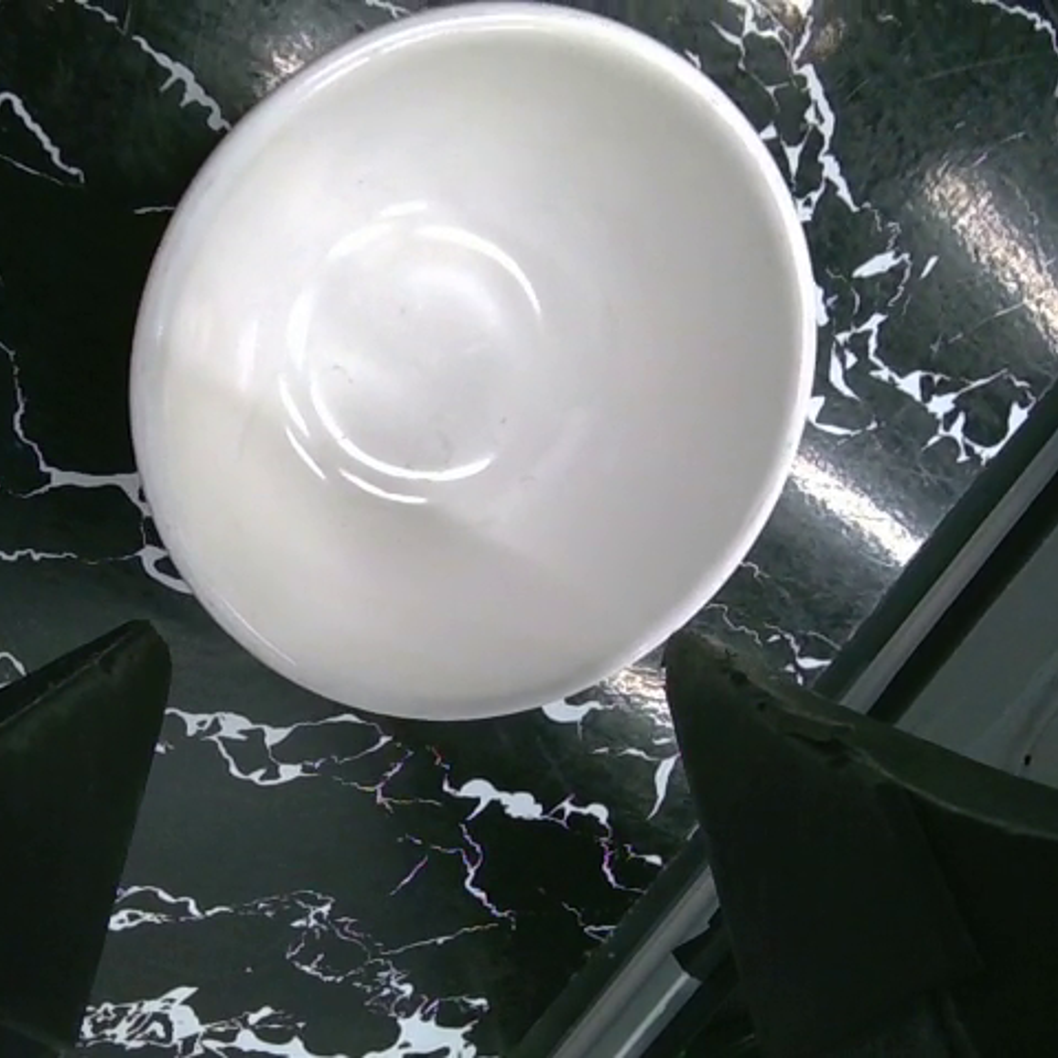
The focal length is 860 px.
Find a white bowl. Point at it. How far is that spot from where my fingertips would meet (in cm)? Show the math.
Where the fingertips would meet: at (419, 649), depth ≈ 14.9 cm
White bowl: at (474, 342), depth ≈ 18.2 cm
Ahead = object depth - fingertip depth = 18.2 - 14.9 = 3.3 cm
Right of the fingertips ≈ 1.1 cm
Down from the fingertips ≈ -6.1 cm
Total distance = √(ahead² + right² + down²) = √(3.3² + 1.1² + (-6.1)²) = 7.0 cm
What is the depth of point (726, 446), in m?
0.162
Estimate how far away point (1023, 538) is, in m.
0.270
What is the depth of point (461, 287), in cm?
17.8
